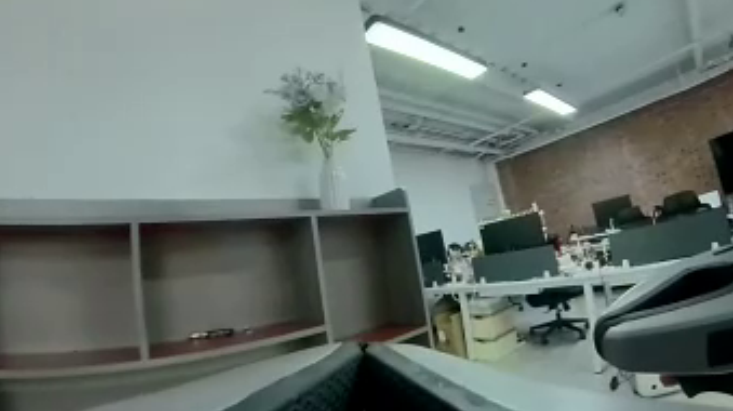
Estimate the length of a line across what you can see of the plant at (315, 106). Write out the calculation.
Physical size ~ 18.3 cm
Edge pixels: (290, 132), (339, 83)
Size in the image = sqrt((339 - 290)**2 + (132 - 83)**2) = 69 px
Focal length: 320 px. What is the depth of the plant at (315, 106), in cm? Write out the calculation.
Distance = focal length * physical size / size in the image = 320 * 18.3 / 69 = 84.9 cm
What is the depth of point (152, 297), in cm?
64.8
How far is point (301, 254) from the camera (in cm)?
79.2
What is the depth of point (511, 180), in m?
7.92
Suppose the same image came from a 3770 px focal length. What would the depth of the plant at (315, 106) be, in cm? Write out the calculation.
Distance = focal length * physical size / size in the image = 3770 * 18.3 / 69 = 999.9 cm
